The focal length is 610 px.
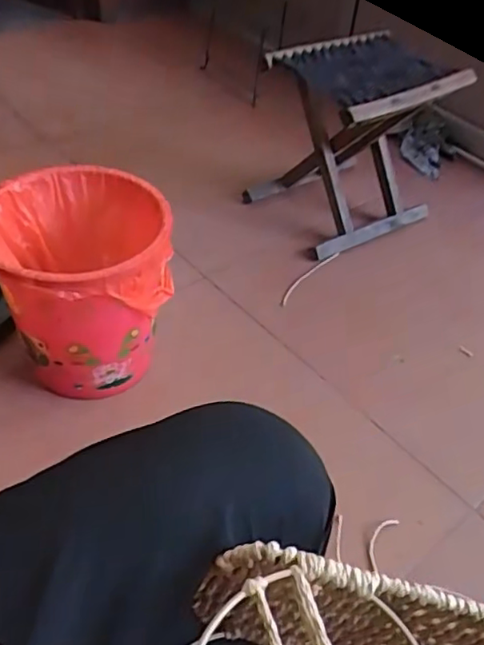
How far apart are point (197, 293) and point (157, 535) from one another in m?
0.812

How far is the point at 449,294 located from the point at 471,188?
1.377 ft

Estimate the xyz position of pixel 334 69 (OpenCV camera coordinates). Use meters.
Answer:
(0.184, -0.504, 1.228)

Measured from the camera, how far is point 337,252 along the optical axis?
1.206 meters

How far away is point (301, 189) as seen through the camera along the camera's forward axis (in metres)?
1.342

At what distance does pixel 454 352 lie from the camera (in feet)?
3.413

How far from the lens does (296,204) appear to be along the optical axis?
1.292 meters

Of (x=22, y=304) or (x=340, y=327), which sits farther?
(x=340, y=327)

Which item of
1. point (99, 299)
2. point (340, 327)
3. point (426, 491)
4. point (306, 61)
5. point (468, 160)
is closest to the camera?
point (99, 299)

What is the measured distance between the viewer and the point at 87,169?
34.45 inches

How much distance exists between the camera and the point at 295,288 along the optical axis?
1.132 metres

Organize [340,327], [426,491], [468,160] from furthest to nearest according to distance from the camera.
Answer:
[468,160]
[340,327]
[426,491]

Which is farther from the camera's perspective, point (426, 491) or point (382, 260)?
point (382, 260)

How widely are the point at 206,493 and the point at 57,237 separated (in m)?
0.668

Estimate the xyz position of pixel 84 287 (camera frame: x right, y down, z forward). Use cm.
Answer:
(-18.8, -4.2, 72.6)

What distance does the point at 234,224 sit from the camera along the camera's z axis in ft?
3.939

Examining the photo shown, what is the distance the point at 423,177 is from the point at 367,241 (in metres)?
0.343

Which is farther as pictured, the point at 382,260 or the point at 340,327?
the point at 382,260

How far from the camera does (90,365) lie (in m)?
0.854

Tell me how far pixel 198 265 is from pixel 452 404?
49.9 centimetres

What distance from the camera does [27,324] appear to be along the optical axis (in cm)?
79.6

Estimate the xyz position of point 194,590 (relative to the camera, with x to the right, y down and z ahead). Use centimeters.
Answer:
(-2.4, 13.6, 30.4)

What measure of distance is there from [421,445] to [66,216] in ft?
2.027
